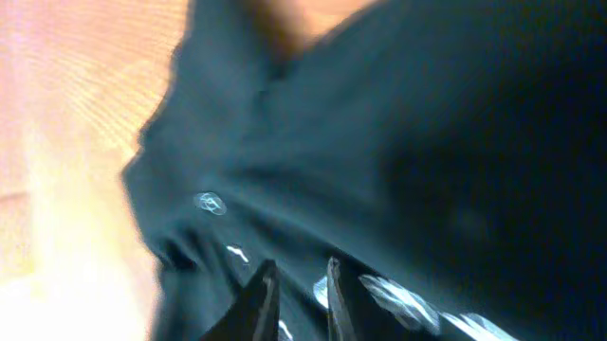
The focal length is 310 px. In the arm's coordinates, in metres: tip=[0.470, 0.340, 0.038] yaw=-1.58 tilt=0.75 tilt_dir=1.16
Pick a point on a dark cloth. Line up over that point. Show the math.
Dark cloth: at (395, 152)
Spot straight below the gripper: (362, 245)
Gap right in the image ≈ 0.011 m
Gap up in the image ≈ 0.038 m
Image right, in the arm's axes = (cos(yaw), sin(yaw)) = (cos(-1.58), sin(-1.58)) = (-0.009, -1.000)
Image up, in the arm's axes = (-sin(yaw), cos(yaw)) = (1.000, -0.009)
Move = gap right × image right + gap up × image up = 0.011 × (-0.009, -1.000) + 0.038 × (1.000, -0.009) = (0.038, -0.011) m
New position = tip + move = (0.470, 0.340) + (0.038, -0.011) = (0.508, 0.329) m
Distance to move = √(0.038² + (-0.011)²) = 0.040 m
Lined up to begin with (within 0.02 m)? 0.040 ≥ 0.02, so no
